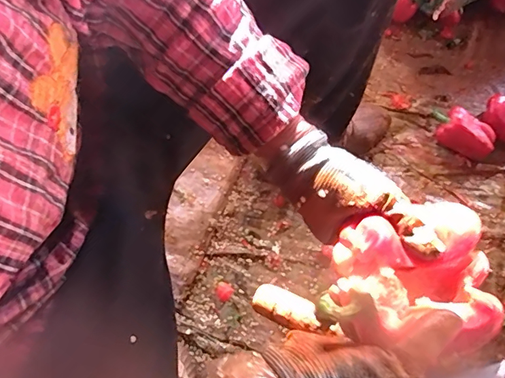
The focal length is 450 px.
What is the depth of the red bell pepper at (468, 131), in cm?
81.0
